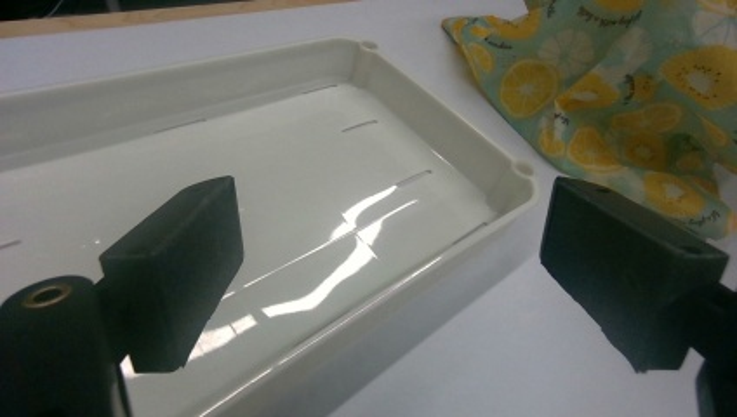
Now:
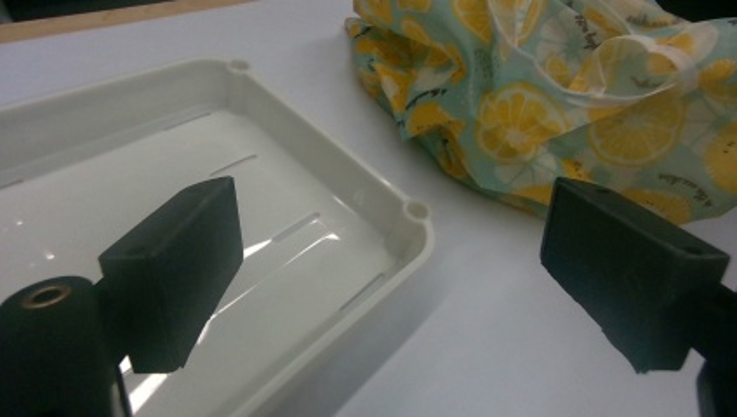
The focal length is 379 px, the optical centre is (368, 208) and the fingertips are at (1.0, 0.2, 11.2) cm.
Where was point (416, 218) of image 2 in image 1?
[524, 174]
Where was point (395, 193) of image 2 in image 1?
[505, 155]
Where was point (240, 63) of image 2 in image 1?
[370, 44]
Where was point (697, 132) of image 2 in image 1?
out of view
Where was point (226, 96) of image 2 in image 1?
[351, 71]
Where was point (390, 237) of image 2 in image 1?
[493, 194]
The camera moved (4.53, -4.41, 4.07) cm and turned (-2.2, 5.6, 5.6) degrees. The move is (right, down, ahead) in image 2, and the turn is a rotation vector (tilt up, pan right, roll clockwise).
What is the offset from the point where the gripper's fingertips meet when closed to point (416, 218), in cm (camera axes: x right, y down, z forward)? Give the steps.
Match in image 1: (524, 174)
Lens distortion: small
Corrected for the turn = (524, 174) rotated by (2.2, -5.6, -5.6) degrees = (478, 148)
Parallax in y = 148 - 218 = -70 px
Pixels from centre = 148 - 208 = -60 px
Depth = (focal length * move down - pixels from centre * move ahead) / parallax = (379 * (-4.41) - (-60) * 4.07) / (-70) = (-1671.39 - (-244.2)) / (-70) = -1427.19 / (-70) = 20.4 cm
Right of the camera = (x - centre x) * depth / focal length = (416 - 368) * 20.4 / 379 = 2.6 cm
Down from the camera = (y - centre y) * depth / focal length = (218 - 208) * 20.4 / 379 = 0.5 cm
Offset = (right, down, depth) - fingertips = (2.6, 0.5, 20.4) - (1.0, 0.2, 11.2) = (1.6, 0.3, 9.2) cm
Between the fingers? no
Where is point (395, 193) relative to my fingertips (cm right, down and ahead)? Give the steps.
Match in image 1: (505, 155)
Lens distortion: small
Corrected for the turn = (505, 155) rotated by (2.2, -5.6, -5.6) degrees = (459, 131)
Parallax in x = 459 - 395 = 64 px
Pixels from centre = 459 - 368 = 91 px
Depth = (focal length * move right - pixels from centre * move ahead) / parallax = (379 * 4.53 - 91 * 4.07) / 64 = (1716.87 - 370.37) / 64 = 1346.5 / 64 = 21.0 cm
Right of the camera = (x - centre x) * depth / focal length = (395 - 368) * 21.0 / 379 = 1.5 cm
Down from the camera = (y - centre y) * depth / focal length = (193 - 208) * 21.0 / 379 = -0.8 cm
Offset = (right, down, depth) - fingertips = (1.5, -0.8, 21.0) - (1.0, 0.2, 11.2) = (0.5, -1.0, 9.8) cm
Between the fingers? no
